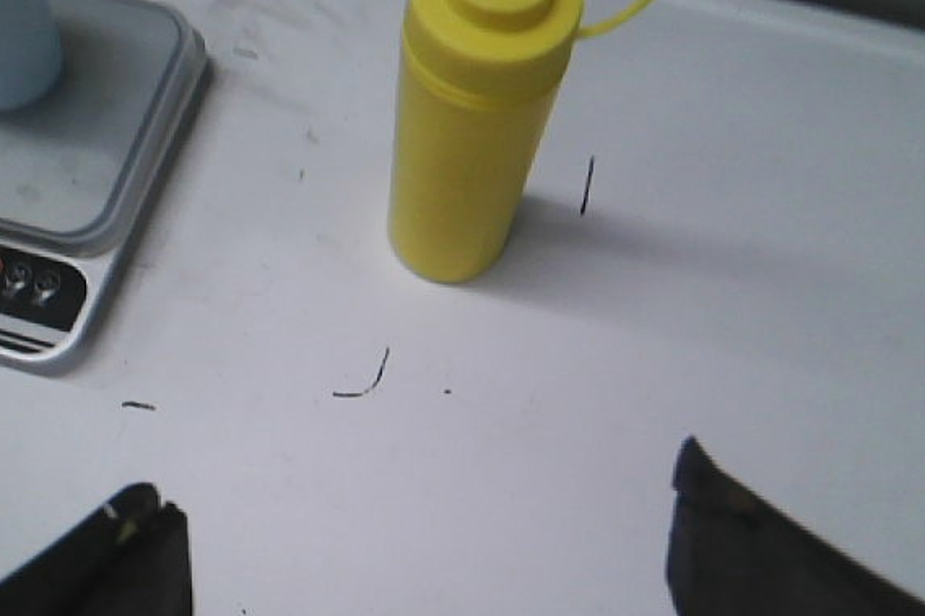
The move that takes the tool tip to the bottle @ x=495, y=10, in its own frame, is 24 millimetres to the right, 72 millimetres up and 180 millimetres forward.
To bring the tool in line with the scale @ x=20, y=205, nudge it left.
Looking down the gripper's axis, the fingertips are behind the scale by 270 millimetres.
